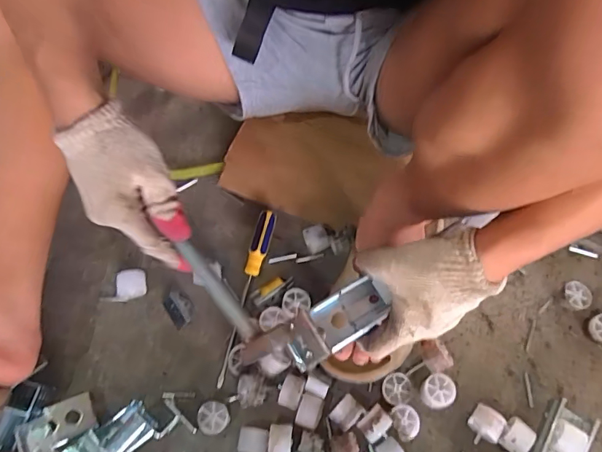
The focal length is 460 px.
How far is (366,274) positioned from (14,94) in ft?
1.41

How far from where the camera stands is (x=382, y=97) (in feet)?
1.51

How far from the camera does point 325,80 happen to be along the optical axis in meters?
0.51

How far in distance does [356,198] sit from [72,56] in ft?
1.24

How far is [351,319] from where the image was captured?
17.65 inches

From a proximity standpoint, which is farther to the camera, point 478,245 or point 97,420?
point 97,420

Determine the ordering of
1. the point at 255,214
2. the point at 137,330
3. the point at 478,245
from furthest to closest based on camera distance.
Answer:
the point at 255,214
the point at 137,330
the point at 478,245

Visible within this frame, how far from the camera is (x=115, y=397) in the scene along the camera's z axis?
548 mm

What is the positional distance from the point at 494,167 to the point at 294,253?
0.35 meters

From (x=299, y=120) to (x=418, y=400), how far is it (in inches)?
16.11

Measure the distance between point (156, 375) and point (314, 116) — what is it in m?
0.41

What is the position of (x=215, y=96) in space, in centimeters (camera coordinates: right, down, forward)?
(-11.8, -17.8, 63.2)

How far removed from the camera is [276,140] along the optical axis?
2.170 ft

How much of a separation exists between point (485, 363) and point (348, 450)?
199mm

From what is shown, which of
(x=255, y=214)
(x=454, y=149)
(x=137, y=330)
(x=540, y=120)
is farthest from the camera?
(x=255, y=214)

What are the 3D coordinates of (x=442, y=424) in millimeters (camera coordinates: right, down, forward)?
(164, 230, 533)

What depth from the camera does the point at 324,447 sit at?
0.52 meters

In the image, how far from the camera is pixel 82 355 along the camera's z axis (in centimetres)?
56.7

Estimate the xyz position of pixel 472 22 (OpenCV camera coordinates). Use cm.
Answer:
(9.7, -11.6, 26.1)

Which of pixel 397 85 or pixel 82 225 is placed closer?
pixel 397 85

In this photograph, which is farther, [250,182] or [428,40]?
[250,182]

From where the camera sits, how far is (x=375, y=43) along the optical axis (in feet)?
1.52

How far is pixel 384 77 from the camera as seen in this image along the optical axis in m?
0.44
